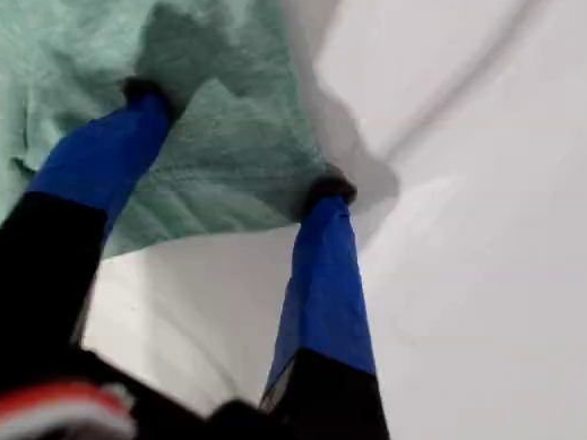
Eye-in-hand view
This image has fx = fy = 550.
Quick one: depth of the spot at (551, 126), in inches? Somewhere near 6.1 in.
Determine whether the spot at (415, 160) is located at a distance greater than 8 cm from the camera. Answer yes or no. Yes.
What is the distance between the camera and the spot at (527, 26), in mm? Roughly 142 mm from the viewpoint.
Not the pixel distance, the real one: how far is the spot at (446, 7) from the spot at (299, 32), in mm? Best guess: 39 mm.
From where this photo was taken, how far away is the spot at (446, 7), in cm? Estimated at 14.3 cm.
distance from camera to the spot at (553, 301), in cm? 19.3 cm from the camera.
